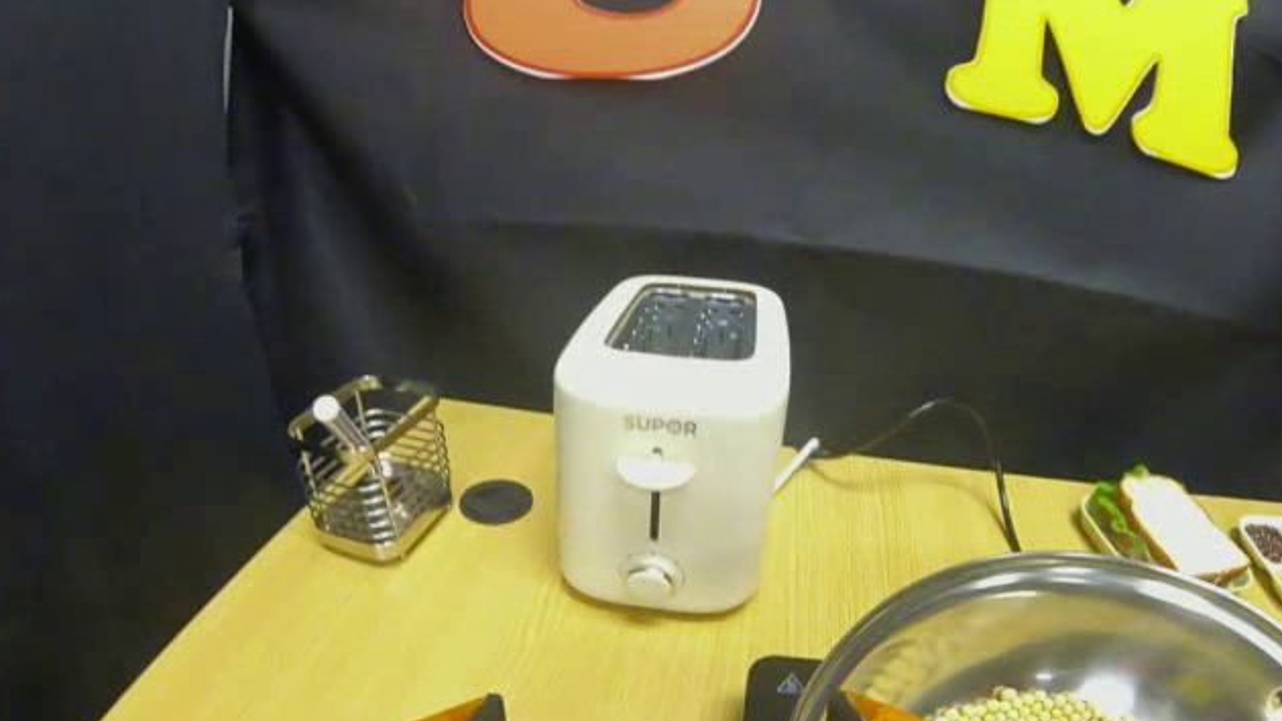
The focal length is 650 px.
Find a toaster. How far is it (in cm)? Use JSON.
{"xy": [680, 355], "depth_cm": 34.4}
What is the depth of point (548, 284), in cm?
61.2
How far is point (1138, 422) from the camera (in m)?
0.631
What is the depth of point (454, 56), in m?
0.498
